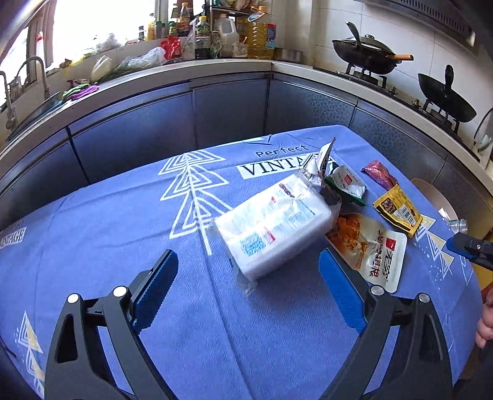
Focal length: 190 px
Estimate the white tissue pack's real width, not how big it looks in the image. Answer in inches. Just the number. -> 2.6
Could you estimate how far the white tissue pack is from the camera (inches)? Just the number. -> 6.1
